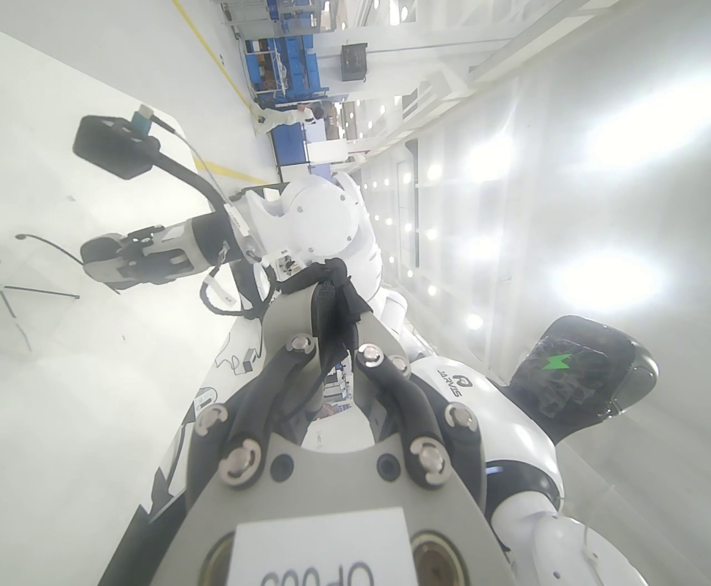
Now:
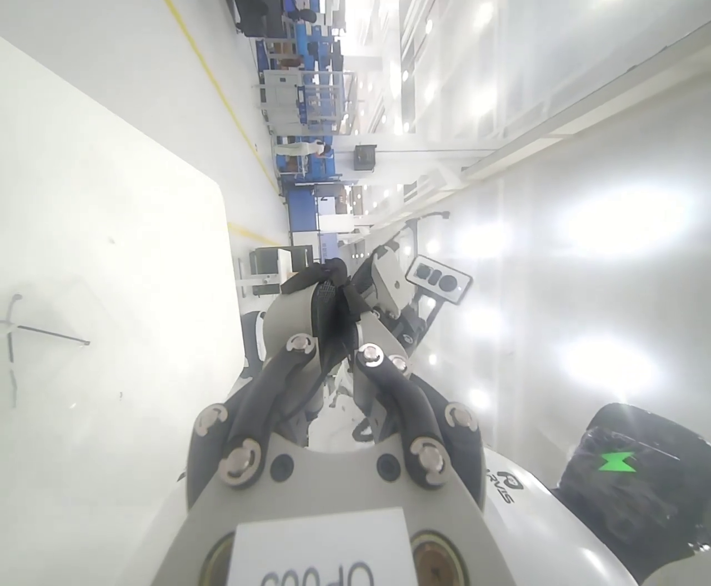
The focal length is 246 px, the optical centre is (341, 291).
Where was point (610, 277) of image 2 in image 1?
[620, 192]
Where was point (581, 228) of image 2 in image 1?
[598, 137]
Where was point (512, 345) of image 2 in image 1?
[509, 271]
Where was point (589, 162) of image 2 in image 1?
[622, 47]
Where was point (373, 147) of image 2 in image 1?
[363, 47]
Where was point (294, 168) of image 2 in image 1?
[271, 85]
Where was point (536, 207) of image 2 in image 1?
[551, 113]
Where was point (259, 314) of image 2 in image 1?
[256, 258]
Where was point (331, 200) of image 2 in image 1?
[320, 122]
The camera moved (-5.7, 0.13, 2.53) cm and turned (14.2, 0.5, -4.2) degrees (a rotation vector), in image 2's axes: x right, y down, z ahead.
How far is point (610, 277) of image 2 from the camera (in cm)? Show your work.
Match in image 1: (620, 192)
Lens distortion: small
Corrected for the turn = (620, 192) rotated by (-14.2, -0.5, 4.2) degrees = (604, 277)
Parallax in x = 604 - 610 = -6 px, too small to triangulate
Depth by eye ≈ 331.2 cm
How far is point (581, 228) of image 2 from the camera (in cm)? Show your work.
Match in image 1: (598, 137)
Lens distortion: small
Corrected for the turn = (598, 137) rotated by (-14.2, -0.5, 4.2) degrees = (575, 229)
Parallax in x = 575 - 581 = -6 px, too small to triangulate
Depth by eye ≈ 358.1 cm
